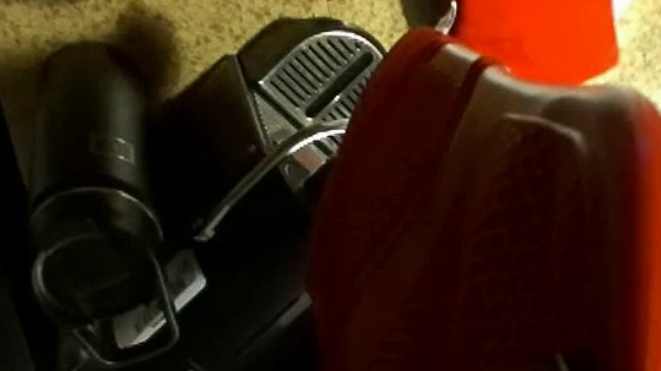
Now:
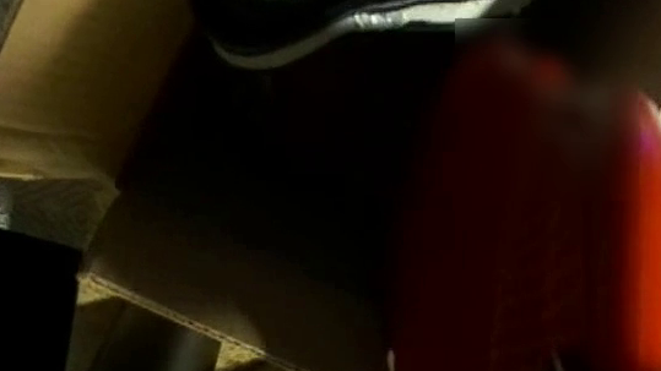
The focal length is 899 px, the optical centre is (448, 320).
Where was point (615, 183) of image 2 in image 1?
moved
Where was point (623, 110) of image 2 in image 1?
moved
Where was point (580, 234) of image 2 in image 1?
moved
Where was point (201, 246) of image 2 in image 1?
out of view
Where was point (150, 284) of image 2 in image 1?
out of view
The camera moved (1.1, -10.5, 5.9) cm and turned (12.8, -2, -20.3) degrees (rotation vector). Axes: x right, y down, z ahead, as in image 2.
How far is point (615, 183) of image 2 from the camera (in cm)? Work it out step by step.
In image 1: it moved, so can't triangulate
Estimated depth ≈ 15.2 cm
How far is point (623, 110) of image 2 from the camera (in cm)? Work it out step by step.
In image 1: it moved, so can't triangulate
Estimated depth ≈ 15.9 cm
